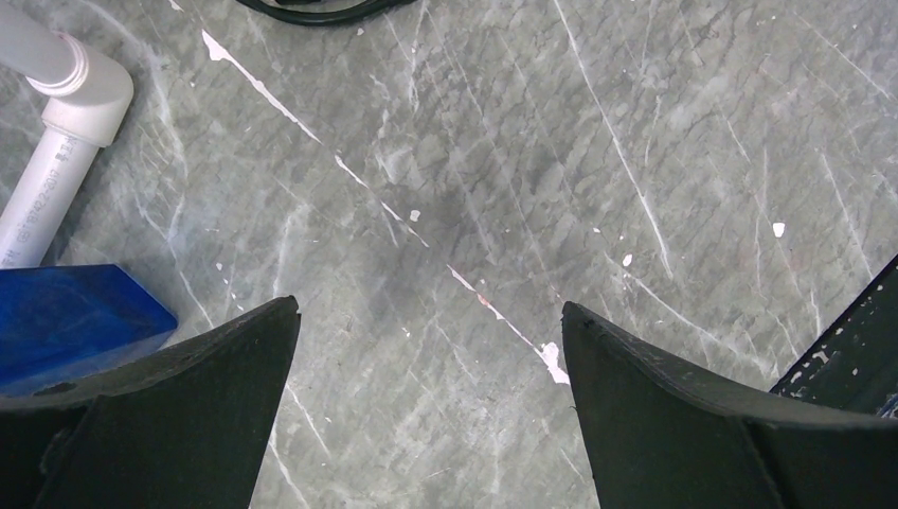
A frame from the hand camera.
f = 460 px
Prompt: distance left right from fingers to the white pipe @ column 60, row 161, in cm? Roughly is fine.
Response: left 22

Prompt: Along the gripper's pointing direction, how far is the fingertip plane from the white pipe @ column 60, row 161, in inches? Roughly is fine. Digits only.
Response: 5

